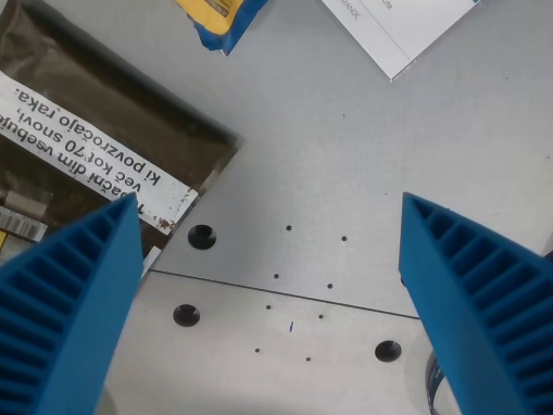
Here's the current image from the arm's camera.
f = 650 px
Would the surface at (143, 113) be more than 500 millimetres from the camera in this shot? Return a boolean.
False

How far does the table at (357, 150) lie from the point of view of this shot?
Estimated at 392 millimetres.

Estimate the camera's range to the surface at (164, 268).
425 millimetres, roughly.

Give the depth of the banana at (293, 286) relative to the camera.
This image doesn't seem to have a banana in it.

